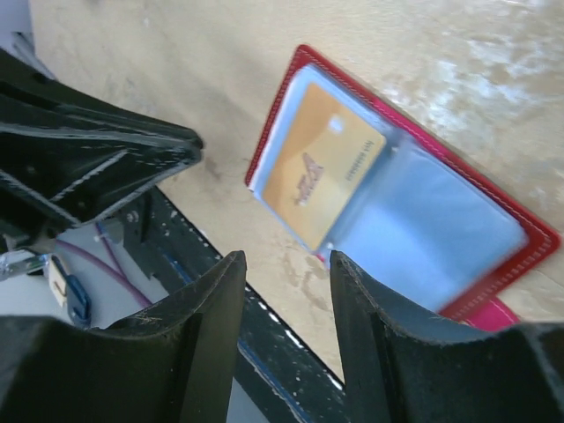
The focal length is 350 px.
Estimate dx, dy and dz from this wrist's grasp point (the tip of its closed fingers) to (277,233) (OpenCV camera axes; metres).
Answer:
(-0.007, -0.006, 0.102)

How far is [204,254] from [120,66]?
0.656ft

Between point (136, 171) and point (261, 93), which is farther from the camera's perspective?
point (261, 93)

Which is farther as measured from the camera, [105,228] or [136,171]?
[105,228]

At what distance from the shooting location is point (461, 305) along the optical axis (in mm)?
164

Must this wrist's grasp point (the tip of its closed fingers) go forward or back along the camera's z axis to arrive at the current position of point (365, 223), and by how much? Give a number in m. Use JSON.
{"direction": "forward", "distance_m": 0.031}

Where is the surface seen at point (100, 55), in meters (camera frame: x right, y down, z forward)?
(-0.194, -0.166, 0.354)

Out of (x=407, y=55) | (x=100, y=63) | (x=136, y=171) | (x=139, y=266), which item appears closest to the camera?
(x=407, y=55)

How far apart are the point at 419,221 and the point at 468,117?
49mm

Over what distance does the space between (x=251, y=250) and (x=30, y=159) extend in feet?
0.511

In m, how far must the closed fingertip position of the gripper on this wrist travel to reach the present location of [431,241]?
0.067

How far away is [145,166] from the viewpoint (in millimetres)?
185

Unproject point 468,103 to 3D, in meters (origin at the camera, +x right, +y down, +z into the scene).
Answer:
(0.076, -0.048, 0.146)

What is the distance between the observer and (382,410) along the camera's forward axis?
71mm

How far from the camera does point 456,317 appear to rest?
0.555ft

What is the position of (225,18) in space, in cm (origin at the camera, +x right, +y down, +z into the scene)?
(-4.2, -13.0, 22.4)

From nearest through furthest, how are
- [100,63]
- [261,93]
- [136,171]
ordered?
[136,171] → [261,93] → [100,63]

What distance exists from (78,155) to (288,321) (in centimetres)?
18.3

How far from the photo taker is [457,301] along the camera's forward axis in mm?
163

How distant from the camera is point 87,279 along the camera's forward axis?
60.3 cm

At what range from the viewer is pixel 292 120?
0.196 metres

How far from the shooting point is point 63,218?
0.187m

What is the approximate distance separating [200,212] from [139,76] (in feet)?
0.452

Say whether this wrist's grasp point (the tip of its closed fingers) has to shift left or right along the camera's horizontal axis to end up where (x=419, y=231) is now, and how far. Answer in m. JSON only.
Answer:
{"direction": "right", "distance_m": 0.062}

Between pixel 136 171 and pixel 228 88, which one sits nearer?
pixel 136 171

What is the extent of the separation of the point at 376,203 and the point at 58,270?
71.1 centimetres

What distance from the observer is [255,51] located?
215mm
